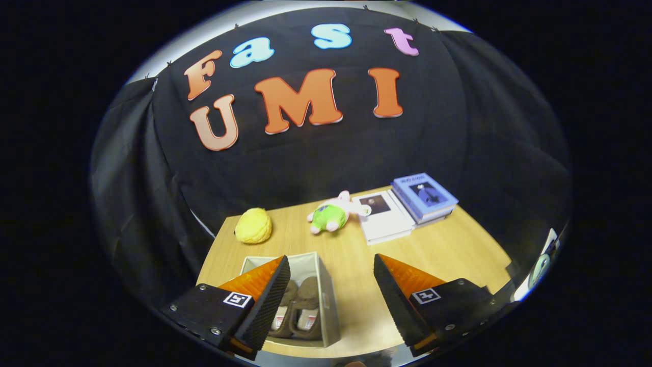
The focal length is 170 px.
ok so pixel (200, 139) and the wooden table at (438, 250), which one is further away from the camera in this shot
pixel (200, 139)
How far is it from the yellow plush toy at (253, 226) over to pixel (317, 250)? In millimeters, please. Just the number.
254
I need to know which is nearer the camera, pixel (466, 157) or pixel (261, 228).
pixel (261, 228)
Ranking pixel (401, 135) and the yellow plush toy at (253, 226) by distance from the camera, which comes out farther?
pixel (401, 135)
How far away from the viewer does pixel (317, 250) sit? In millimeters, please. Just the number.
533
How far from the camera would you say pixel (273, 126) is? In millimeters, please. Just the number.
679
